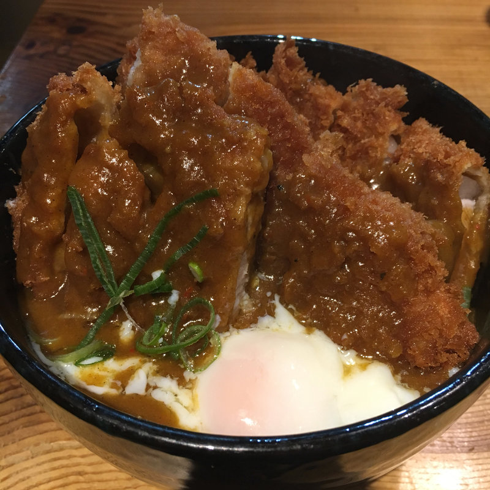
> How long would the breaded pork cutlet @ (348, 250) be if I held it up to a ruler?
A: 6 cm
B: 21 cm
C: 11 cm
C
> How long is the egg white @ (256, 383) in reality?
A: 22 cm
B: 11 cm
B
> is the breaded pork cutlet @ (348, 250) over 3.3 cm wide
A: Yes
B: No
A
